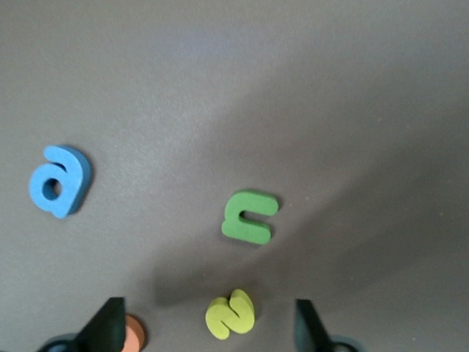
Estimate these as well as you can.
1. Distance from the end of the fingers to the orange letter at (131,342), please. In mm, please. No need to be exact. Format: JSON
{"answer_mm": 48}
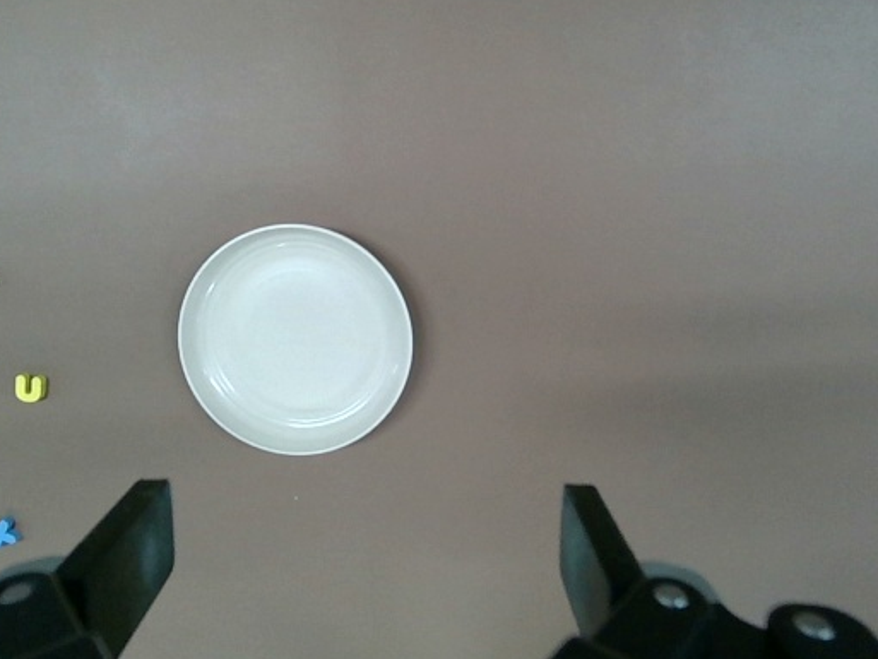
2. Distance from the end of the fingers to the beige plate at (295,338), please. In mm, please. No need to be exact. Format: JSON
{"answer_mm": 422}
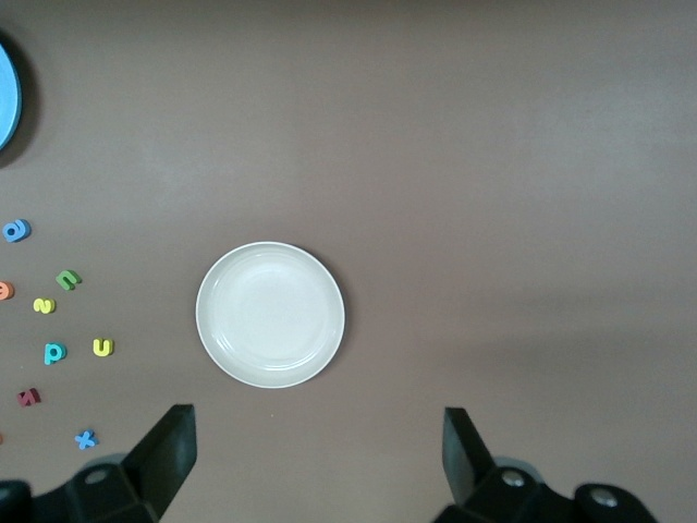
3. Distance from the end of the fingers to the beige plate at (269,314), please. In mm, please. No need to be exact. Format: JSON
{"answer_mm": 424}
